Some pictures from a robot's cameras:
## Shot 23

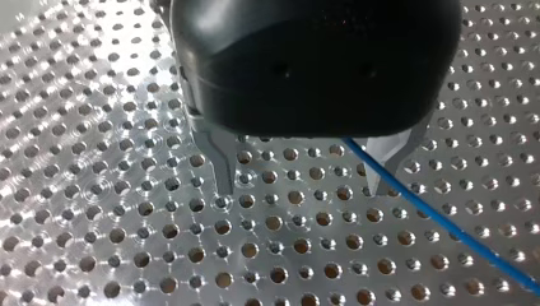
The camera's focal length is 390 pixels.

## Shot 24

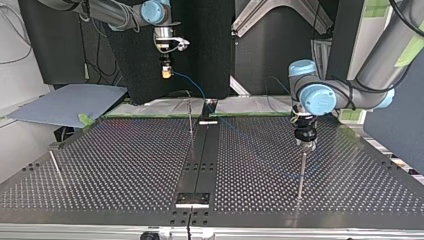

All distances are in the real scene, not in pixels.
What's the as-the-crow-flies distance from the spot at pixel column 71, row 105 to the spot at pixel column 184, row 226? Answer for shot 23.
About 11 cm, straight-line.
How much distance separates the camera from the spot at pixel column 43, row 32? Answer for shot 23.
Around 28 cm.
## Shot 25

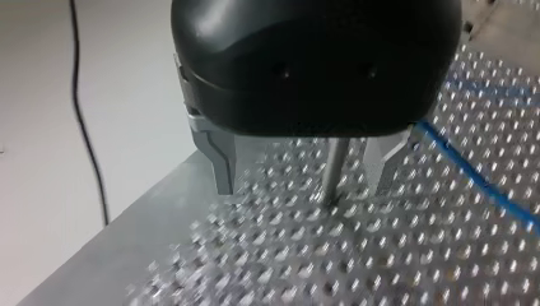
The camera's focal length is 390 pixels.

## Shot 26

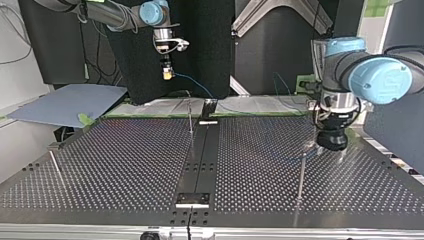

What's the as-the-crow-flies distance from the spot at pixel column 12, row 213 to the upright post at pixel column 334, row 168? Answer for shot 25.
That's roughly 24 cm.
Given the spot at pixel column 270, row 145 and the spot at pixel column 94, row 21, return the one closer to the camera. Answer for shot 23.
The spot at pixel column 270, row 145 is in front.
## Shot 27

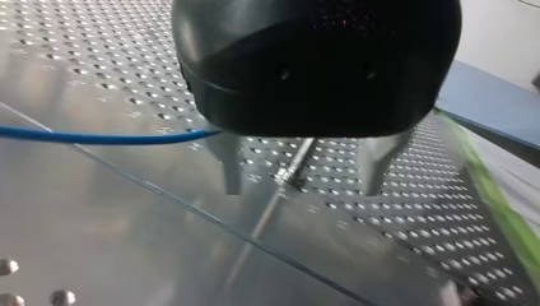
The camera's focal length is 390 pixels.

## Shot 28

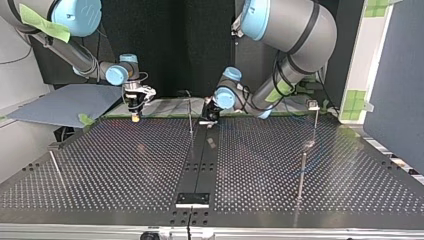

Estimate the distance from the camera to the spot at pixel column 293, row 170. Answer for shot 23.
Roughly 23 cm.
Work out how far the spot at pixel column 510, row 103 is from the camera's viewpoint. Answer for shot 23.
The spot at pixel column 510, row 103 sits about 25 cm away.
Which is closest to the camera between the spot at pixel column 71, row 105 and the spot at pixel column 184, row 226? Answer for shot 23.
the spot at pixel column 184, row 226
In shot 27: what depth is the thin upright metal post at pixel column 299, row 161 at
I'd say 24 cm.
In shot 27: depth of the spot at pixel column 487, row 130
It's roughly 82 cm from the lens.
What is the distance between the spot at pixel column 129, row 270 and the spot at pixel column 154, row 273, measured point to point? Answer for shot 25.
Looks like 2 cm.
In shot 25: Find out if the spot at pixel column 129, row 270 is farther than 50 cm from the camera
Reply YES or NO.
NO
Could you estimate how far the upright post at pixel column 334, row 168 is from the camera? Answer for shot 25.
The depth is 26 cm.
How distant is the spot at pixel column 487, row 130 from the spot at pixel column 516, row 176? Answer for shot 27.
Around 23 cm.
